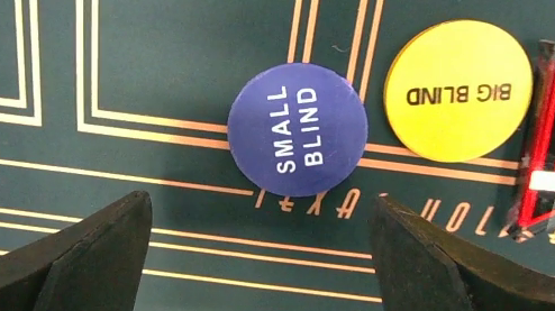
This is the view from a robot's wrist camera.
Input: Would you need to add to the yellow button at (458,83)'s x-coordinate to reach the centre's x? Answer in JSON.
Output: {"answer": "no"}
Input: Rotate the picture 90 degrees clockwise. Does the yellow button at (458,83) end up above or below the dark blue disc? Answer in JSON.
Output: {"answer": "below"}
